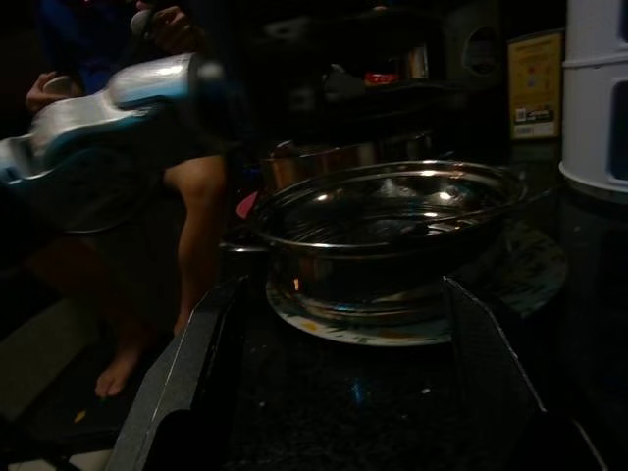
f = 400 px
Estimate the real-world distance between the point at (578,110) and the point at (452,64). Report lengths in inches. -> It's about 10.9 inches.
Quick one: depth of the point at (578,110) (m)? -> Around 0.352 metres.
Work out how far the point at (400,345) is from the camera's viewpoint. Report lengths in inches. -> Estimated at 7.5 inches.
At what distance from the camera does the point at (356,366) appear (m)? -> Close to 0.197 metres.
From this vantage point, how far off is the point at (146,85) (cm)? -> It's 19.1 centimetres away.
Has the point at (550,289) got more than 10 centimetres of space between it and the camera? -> Yep
